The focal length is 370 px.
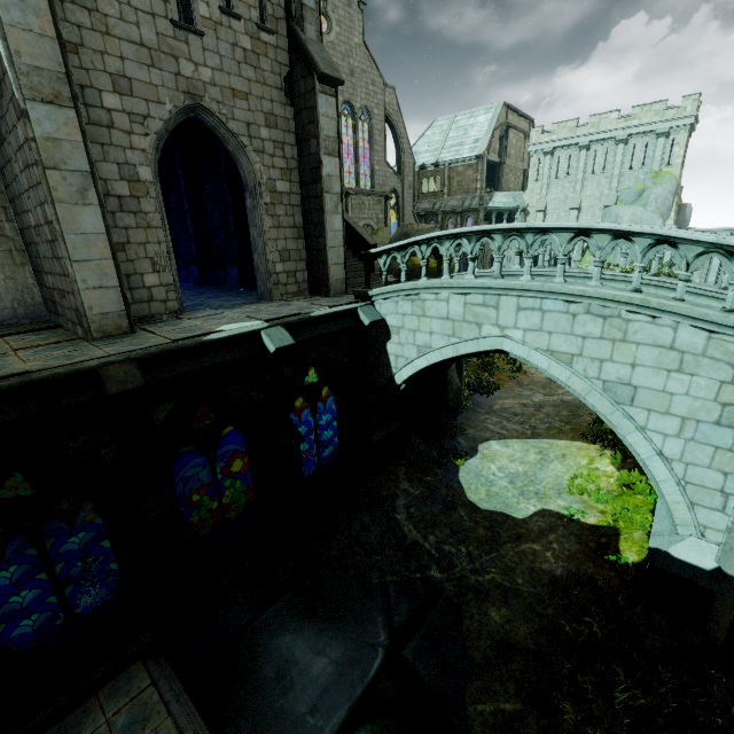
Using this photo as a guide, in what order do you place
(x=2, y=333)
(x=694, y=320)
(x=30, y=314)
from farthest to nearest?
(x=30, y=314), (x=2, y=333), (x=694, y=320)

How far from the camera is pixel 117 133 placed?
7918 millimetres

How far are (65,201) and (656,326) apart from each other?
1107cm

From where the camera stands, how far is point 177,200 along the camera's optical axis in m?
17.4

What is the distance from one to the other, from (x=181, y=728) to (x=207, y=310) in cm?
888

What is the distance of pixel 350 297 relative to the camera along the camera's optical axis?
1181cm

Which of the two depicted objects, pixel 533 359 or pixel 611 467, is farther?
pixel 611 467

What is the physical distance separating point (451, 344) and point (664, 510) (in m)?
5.67

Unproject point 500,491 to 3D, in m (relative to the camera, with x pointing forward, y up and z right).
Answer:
(11.99, -4.07, 4.37)

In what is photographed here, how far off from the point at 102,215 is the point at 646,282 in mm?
12189

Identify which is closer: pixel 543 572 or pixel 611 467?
pixel 543 572

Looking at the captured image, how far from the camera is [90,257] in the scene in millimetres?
7141

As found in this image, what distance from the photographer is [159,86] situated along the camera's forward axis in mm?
8328

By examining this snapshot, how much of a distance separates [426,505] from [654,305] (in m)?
7.85

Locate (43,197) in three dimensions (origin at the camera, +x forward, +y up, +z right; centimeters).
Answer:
(674, 311, -595)

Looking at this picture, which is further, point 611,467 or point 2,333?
point 611,467

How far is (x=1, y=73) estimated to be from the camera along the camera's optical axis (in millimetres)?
6320

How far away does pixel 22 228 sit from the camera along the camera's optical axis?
8867mm

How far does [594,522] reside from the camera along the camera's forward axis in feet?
33.3

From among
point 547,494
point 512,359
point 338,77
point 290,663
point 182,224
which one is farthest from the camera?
point 512,359

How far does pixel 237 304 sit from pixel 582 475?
12136 mm

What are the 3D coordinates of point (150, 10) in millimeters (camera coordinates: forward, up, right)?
(7938, 7702, -4676)

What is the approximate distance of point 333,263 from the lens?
39.0 feet
